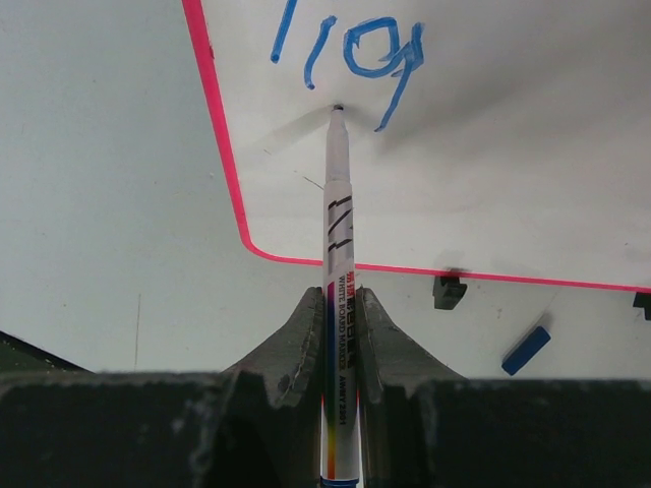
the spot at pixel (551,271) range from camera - 27.2 centimeters.
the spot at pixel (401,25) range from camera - 13.1 centimeters.
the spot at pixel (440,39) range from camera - 13.4 centimeters.
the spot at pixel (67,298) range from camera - 31.1 centimeters.
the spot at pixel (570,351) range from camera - 31.9 centimeters.
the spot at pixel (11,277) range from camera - 30.7 centimeters.
